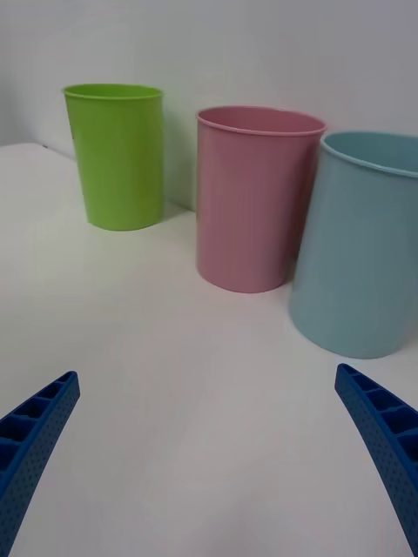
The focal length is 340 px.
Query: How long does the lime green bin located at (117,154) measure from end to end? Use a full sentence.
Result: The real-world length of the lime green bin located at (117,154) comes to approximately 0.270 m.
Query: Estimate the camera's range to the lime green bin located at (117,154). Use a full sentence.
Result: In this image, the depth of the lime green bin located at (117,154) is roughly 0.544 m.
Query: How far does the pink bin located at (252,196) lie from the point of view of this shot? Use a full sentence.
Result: Looking through the camera, the pink bin located at (252,196) is about 0.406 m away.
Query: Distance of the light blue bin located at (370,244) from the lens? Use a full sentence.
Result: Relative to the camera, the light blue bin located at (370,244) sits at a depth of 0.312 m.
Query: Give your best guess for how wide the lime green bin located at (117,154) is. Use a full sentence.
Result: In reality, the lime green bin located at (117,154) is 0.147 m wide.
